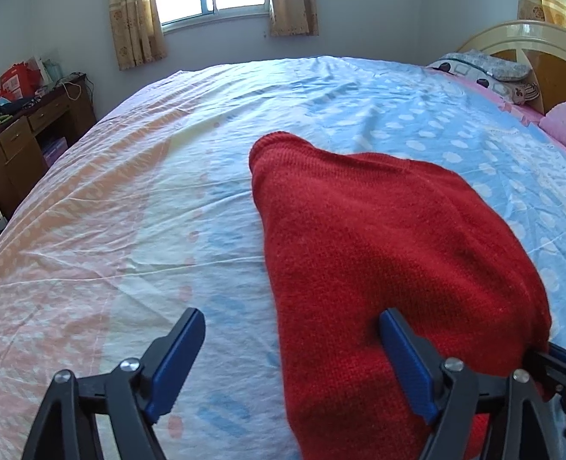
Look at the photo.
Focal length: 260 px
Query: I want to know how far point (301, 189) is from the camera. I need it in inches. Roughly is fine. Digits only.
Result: 8
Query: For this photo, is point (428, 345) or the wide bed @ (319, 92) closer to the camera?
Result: point (428, 345)
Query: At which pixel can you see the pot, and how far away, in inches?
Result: Not in this picture.
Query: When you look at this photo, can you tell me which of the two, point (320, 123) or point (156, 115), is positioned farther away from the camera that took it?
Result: point (156, 115)
